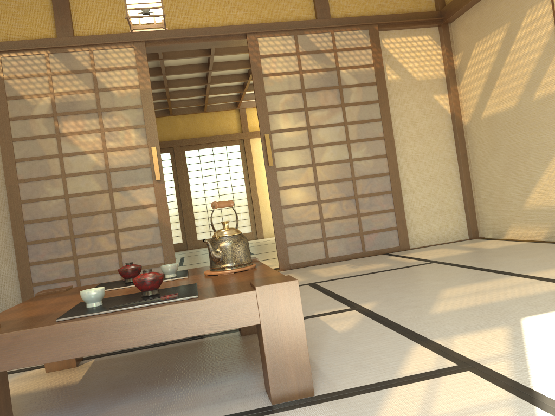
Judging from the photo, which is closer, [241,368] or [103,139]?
[241,368]

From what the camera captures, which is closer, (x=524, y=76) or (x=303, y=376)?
(x=303, y=376)

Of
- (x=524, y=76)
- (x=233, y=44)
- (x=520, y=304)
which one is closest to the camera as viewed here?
(x=520, y=304)

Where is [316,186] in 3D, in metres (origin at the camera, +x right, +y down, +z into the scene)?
(0.37, -0.21, 4.61)

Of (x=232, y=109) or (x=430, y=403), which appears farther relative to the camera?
(x=232, y=109)

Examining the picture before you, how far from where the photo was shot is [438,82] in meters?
4.98

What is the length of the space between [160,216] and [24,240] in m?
1.15

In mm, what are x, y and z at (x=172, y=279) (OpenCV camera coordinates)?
(-428, 293, 1964)

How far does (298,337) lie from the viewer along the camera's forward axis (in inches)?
56.2

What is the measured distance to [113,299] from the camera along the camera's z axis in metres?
1.59

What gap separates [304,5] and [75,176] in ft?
8.96

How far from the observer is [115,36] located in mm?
4355

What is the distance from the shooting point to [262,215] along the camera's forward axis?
10588mm

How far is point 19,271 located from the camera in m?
4.12

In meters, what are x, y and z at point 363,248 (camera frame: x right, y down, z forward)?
(0.83, 0.39, 4.67)

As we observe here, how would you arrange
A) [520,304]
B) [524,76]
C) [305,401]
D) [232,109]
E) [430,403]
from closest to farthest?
[430,403] → [305,401] → [520,304] → [524,76] → [232,109]

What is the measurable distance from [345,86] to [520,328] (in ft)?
10.9

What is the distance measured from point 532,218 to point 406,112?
1571 mm

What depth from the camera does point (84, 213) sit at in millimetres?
4226

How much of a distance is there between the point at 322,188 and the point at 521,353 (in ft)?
10.4

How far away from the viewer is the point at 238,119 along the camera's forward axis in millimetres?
10560

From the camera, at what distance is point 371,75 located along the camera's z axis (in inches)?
187

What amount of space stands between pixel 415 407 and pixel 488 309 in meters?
1.03
